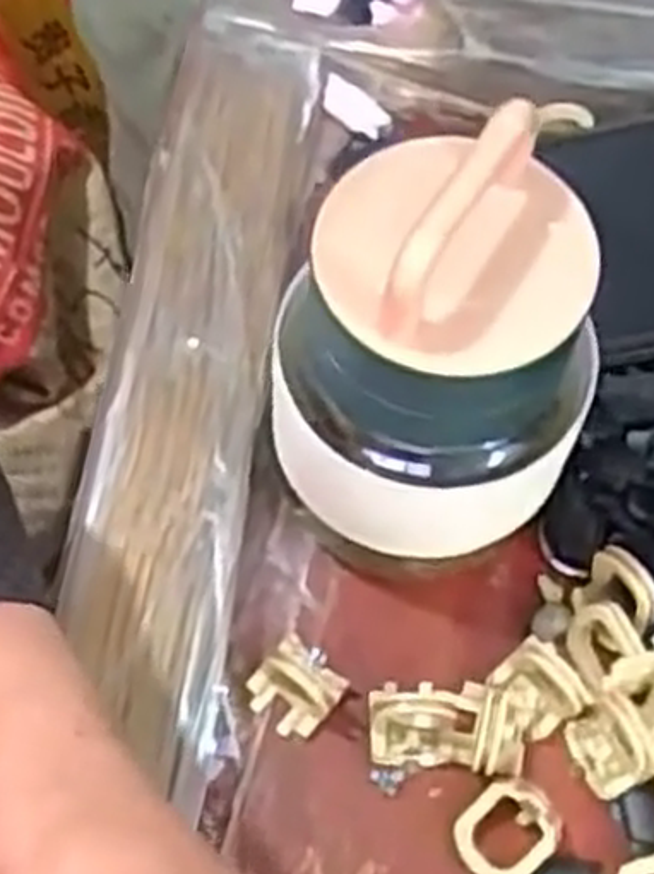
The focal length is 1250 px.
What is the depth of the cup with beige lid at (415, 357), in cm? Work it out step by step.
Endpoints: (435, 136), (435, 560)
True size ≈ 9.8 cm
Size in the image = 560 − 136 = 424 px
Depth = focal length × true size ÷ size in the image = 1250 × 9.8 ÷ 424 = 28.9 cm
